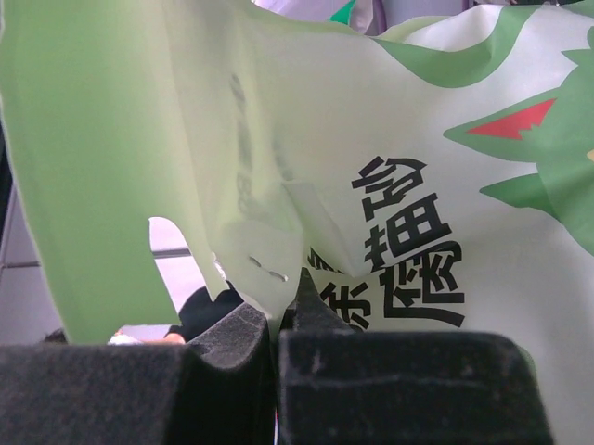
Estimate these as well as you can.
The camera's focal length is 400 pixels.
(1) What is the true 3D distance from the spot at (250, 403) to the spot at (282, 305)?
Solution: The actual distance between the spot at (250, 403) and the spot at (282, 305) is close to 4.7 centimeters.
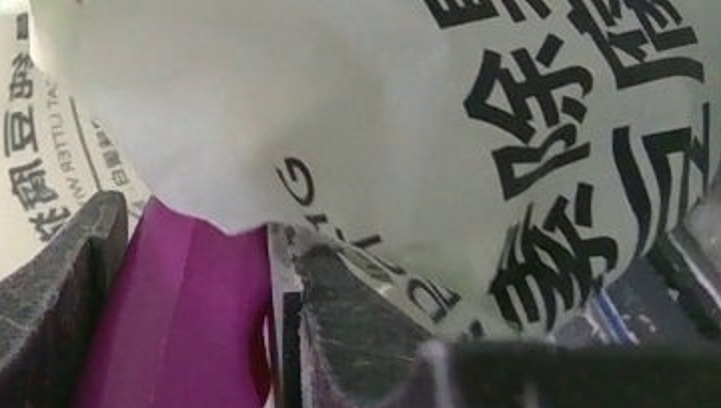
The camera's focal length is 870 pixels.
(2) What is the true 3D distance from the spot at (225, 395) to the spot at (149, 3)?
Solution: The actual distance between the spot at (225, 395) and the spot at (149, 3) is close to 5.9 centimeters.
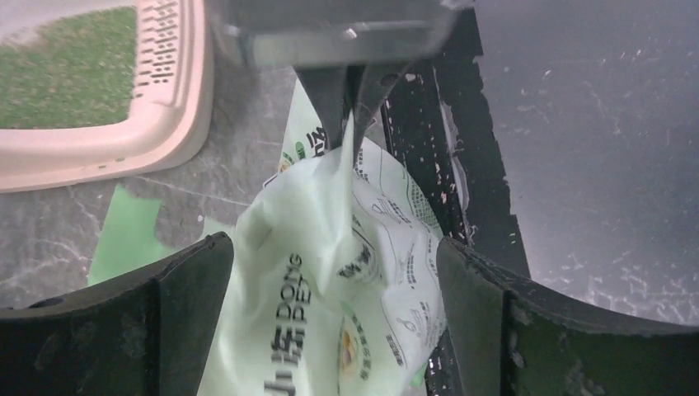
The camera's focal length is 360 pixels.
(3) What is the true 3D distance from the spot at (597, 78) to the spot at (353, 284)?
Solution: The actual distance between the spot at (597, 78) and the spot at (353, 284) is close to 39.2 centimeters.
